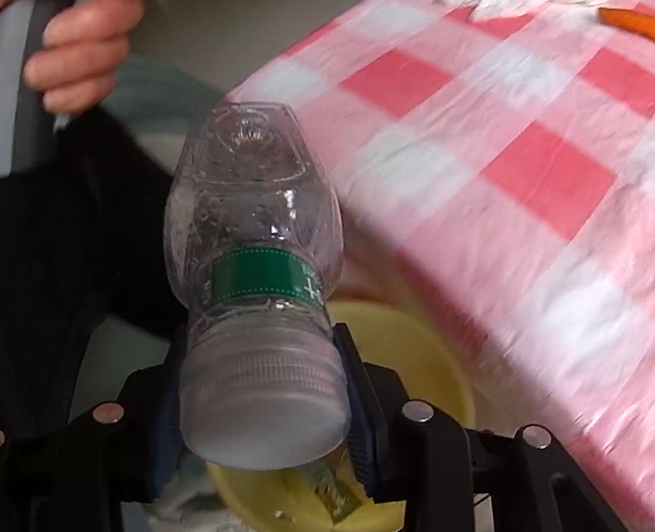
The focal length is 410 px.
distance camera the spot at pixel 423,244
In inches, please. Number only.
7.0
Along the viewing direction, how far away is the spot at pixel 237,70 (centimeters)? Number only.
113.1
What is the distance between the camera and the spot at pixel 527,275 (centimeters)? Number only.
15.8
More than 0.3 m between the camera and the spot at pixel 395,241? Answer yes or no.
No.
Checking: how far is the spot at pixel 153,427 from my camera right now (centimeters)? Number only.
7.5
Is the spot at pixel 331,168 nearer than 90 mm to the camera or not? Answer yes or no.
No.
